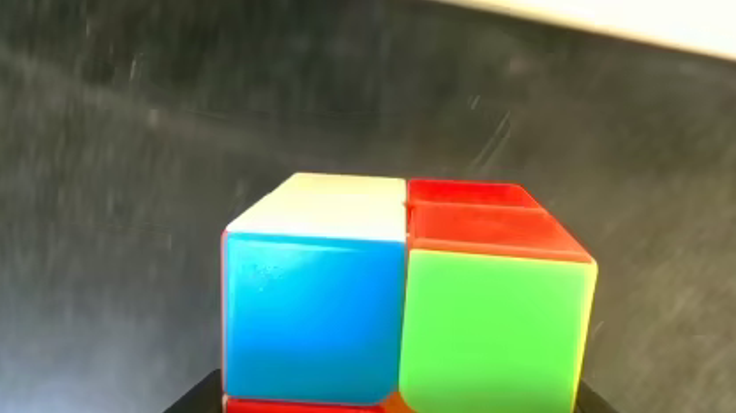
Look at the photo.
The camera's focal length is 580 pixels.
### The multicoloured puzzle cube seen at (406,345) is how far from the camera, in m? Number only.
0.076

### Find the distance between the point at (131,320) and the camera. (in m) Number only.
0.203

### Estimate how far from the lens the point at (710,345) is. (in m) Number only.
0.244

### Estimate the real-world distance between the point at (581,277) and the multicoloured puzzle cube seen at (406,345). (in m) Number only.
0.024

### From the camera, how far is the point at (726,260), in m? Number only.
0.253

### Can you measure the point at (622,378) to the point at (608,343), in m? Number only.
0.016

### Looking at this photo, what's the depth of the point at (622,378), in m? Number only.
0.234

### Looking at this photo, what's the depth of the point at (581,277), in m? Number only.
0.073

